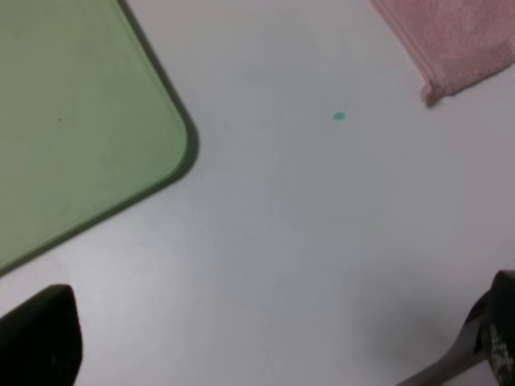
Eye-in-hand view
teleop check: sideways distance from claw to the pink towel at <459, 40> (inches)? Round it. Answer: Right 6 in.
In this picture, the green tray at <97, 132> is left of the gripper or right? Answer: Left.
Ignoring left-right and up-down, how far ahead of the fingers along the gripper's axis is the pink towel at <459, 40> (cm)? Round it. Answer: Around 27 cm.
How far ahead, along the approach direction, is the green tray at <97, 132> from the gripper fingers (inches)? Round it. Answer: Around 10 in.
